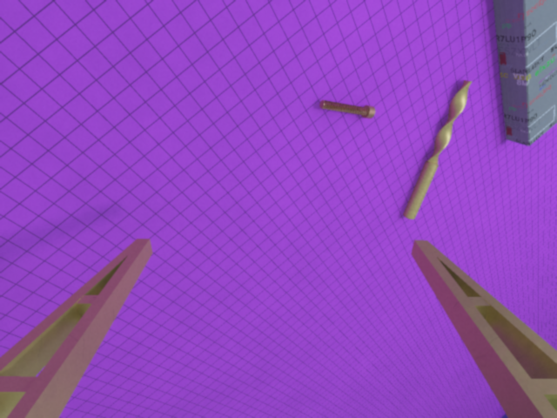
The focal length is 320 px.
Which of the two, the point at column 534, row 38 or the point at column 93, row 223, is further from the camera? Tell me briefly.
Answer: The point at column 534, row 38.
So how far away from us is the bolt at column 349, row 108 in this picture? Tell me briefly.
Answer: 22.8 centimetres or so.
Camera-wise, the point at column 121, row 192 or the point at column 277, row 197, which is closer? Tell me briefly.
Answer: The point at column 121, row 192, I think.
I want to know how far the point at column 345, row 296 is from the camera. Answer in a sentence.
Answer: The point at column 345, row 296 sits about 34.4 centimetres away.
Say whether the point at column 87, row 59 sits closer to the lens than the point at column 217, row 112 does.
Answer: yes
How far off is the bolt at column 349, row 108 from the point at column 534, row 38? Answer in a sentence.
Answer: The distance is about 15.7 centimetres.
